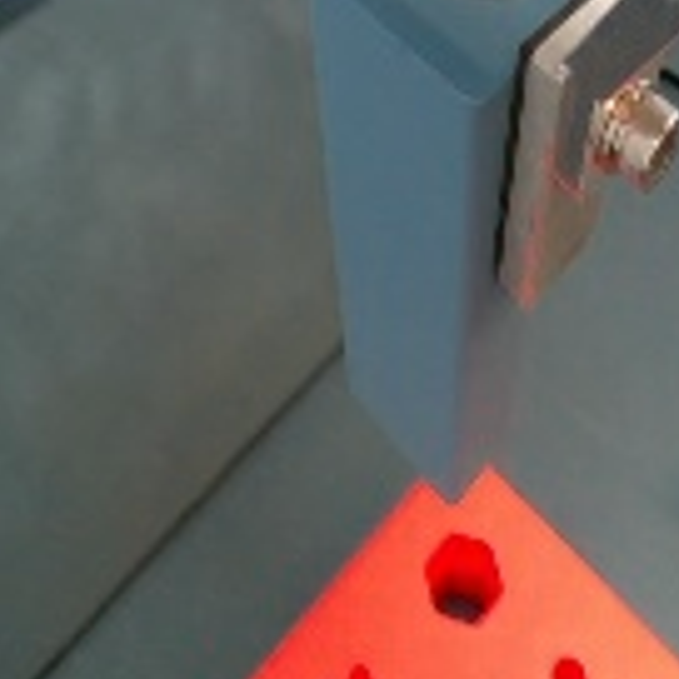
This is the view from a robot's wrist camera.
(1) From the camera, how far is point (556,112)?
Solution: 105 mm
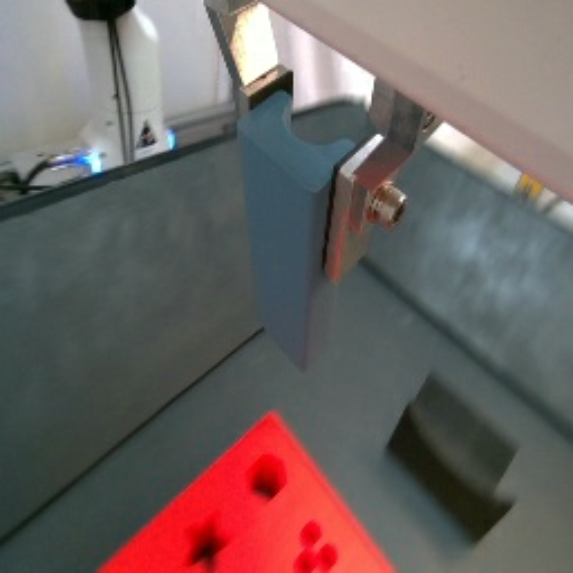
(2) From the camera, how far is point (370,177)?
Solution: 104 mm
